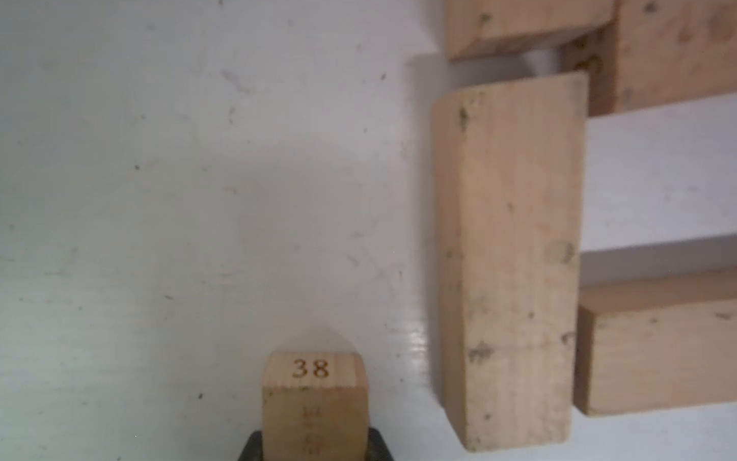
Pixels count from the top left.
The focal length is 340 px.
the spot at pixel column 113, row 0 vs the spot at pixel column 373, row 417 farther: The spot at pixel column 373, row 417.
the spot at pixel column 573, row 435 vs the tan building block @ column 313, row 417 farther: The spot at pixel column 573, row 435.
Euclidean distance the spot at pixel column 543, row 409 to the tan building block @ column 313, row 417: 53 millimetres.
